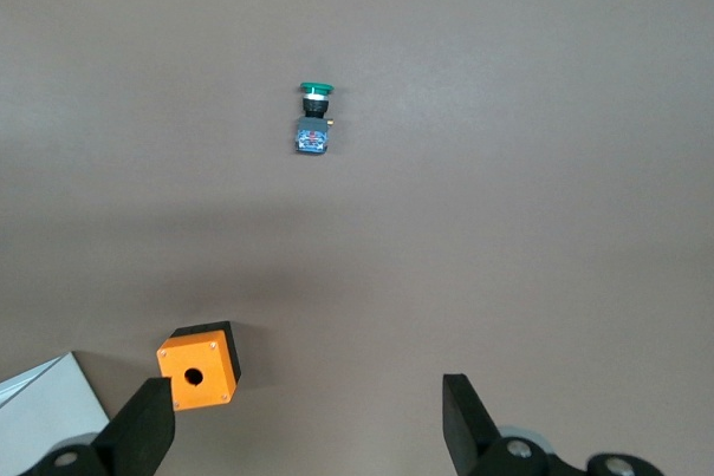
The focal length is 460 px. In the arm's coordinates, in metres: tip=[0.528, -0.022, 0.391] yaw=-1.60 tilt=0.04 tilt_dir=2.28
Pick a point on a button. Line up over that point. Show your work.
Button: at (312, 118)
Spot straight below the gripper: (337, 217)
Error right in the image ≈ -0.026 m
Error up in the image ≈ 0.119 m
Image right, in the arm's axes = (cos(yaw), sin(yaw)) = (cos(-1.60), sin(-1.60)) = (-0.029, -1.000)
Image up, in the arm's axes = (-sin(yaw), cos(yaw)) = (1.000, -0.029)
Move = error right × image right + error up × image up = -0.026 × (-0.029, -1.000) + 0.119 × (1.000, -0.029) = (0.120, 0.023) m
New position = tip + move = (0.528, -0.022) + (0.120, 0.023) = (0.648, 0.001) m
Length of the move = √(0.120² + 0.023²) = 0.122 m
Already lined up (within 0.02 m)? 0.122 ≥ 0.02, so no
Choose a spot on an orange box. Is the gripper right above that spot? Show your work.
Orange box: at (199, 364)
Spot straight below the gripper: (337, 217)
Error right in the image ≈ -0.160 m
Error up in the image ≈ -0.160 m
Image right, in the arm's axes = (cos(yaw), sin(yaw)) = (cos(-1.60), sin(-1.60)) = (-0.029, -1.000)
Image up, in the arm's axes = (-sin(yaw), cos(yaw)) = (1.000, -0.029)
Move = error right × image right + error up × image up = -0.160 × (-0.029, -1.000) + (-0.160) × (1.000, -0.029) = (-0.155, 0.165) m
New position = tip + move = (0.528, -0.022) + (-0.155, 0.165) = (0.373, 0.143) m
Length of the move = √((-0.155)² + 0.165²) = 0.226 m
Lined up (within 0.02 m)? 0.226 ≥ 0.02, so no
